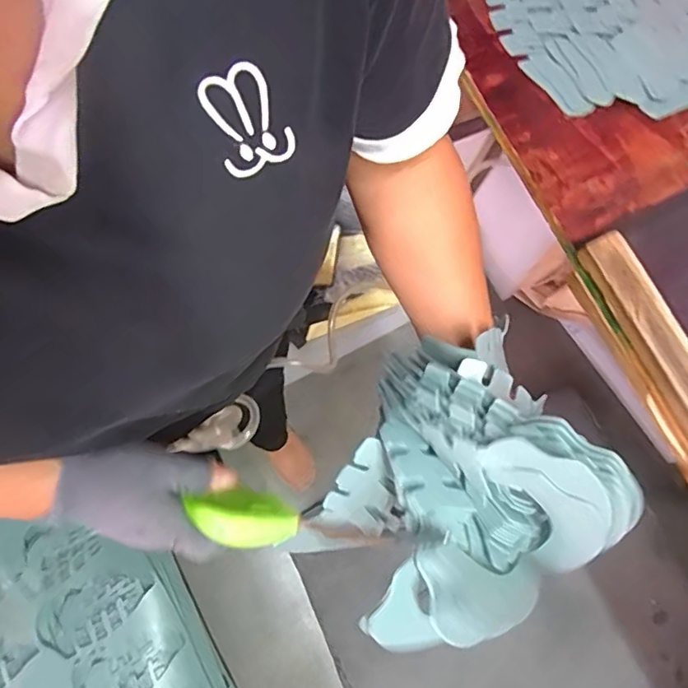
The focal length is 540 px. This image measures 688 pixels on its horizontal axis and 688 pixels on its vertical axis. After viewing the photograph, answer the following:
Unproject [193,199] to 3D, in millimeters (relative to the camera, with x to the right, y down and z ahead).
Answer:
(-61, -58, 216)

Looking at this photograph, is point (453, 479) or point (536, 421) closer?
point (536, 421)

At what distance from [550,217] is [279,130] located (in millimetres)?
357

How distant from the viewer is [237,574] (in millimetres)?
1228

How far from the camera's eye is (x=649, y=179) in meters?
0.503

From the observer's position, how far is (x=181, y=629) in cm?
100.4

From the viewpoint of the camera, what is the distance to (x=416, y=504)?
355mm

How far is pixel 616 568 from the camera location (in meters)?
1.255

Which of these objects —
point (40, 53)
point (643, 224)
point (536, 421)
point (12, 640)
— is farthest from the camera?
point (12, 640)

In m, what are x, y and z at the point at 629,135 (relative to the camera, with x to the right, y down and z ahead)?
(0.273, -0.199, 0.512)

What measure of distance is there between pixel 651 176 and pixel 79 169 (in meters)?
0.505

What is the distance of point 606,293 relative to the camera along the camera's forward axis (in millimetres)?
460

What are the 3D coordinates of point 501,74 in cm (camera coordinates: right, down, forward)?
(15.1, -25.8, 51.4)

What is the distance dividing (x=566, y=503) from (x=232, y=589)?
108.3 centimetres

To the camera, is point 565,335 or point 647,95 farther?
point 565,335

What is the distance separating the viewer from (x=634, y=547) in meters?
1.260

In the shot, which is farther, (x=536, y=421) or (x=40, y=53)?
(x=536, y=421)

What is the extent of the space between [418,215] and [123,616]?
93.5cm

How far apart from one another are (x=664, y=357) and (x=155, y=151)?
417mm

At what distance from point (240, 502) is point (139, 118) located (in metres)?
0.246

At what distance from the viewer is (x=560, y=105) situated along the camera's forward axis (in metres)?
0.516

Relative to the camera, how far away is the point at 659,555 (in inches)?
49.69

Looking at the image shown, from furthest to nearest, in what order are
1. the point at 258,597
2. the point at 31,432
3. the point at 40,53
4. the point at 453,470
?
1. the point at 258,597
2. the point at 453,470
3. the point at 31,432
4. the point at 40,53
